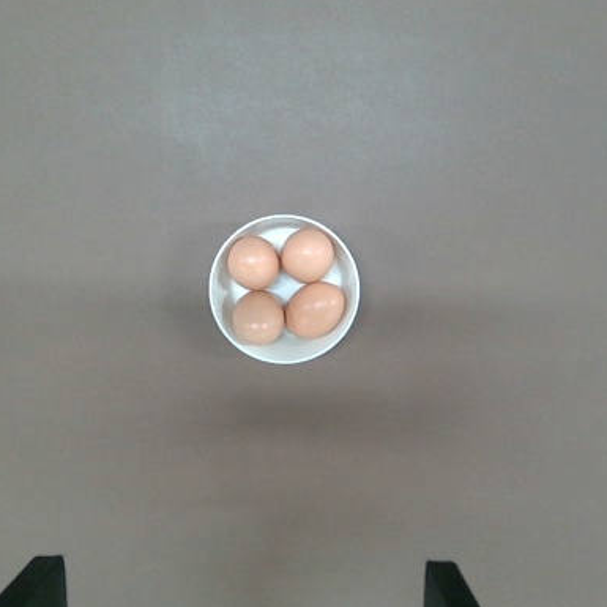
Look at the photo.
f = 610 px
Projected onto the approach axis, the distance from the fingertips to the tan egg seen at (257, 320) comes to 33.0cm.
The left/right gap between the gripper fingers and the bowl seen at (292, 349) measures 1.5cm to the right.
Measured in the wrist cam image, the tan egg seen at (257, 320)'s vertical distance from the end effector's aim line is 4.6cm up.
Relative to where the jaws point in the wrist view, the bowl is 2.1cm up.
